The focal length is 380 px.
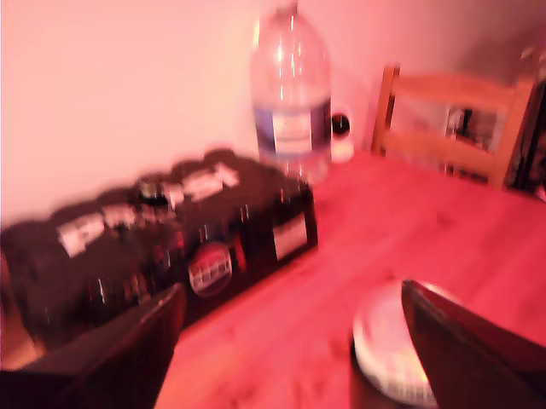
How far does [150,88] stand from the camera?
0.63m

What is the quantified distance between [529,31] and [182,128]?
1572 mm

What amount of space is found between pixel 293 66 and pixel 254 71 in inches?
3.07

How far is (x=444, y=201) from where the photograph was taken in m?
0.71

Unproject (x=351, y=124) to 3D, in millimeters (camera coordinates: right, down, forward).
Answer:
(163, -190, 871)

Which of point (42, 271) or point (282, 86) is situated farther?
point (282, 86)

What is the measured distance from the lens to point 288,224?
0.55 meters

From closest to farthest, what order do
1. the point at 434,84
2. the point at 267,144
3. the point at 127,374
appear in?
the point at 127,374, the point at 267,144, the point at 434,84

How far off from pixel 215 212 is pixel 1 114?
313 mm

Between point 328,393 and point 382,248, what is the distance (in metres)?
0.26

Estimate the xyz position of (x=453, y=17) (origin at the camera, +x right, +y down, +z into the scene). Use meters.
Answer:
(0.523, -0.575, 1.162)

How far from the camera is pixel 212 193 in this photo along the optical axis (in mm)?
565

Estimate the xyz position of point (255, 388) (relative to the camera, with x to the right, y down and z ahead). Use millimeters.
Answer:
(-25, 195, 420)

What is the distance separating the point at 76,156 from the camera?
1.949 feet

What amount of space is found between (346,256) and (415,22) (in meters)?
0.77

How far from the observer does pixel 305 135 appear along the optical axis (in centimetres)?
73.2

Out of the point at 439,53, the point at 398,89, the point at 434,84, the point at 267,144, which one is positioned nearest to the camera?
the point at 267,144

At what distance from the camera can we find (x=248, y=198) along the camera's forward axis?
54.4 centimetres

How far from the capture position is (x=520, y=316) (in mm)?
469

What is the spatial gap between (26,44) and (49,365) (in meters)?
0.56

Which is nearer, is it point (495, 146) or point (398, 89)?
point (495, 146)

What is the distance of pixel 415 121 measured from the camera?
48.65 inches

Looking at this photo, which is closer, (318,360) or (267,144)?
(318,360)
